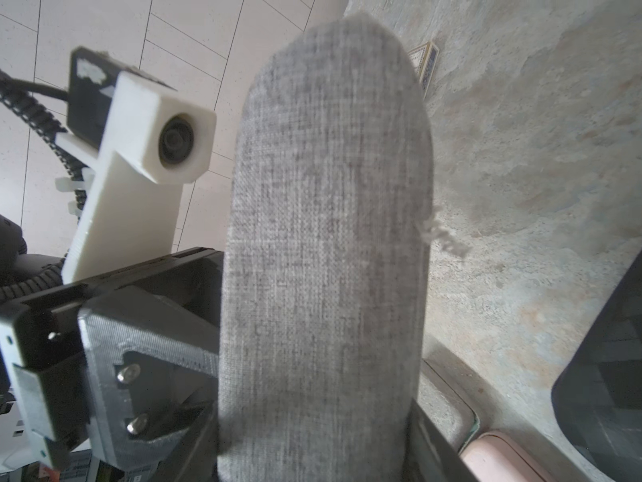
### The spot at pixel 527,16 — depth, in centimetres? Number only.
26.4

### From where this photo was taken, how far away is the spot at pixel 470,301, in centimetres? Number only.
24.6

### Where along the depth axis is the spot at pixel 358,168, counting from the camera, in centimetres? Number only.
6.4

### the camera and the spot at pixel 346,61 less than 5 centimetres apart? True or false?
false

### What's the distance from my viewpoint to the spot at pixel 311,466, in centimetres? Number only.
6.9

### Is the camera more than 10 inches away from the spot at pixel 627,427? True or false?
false

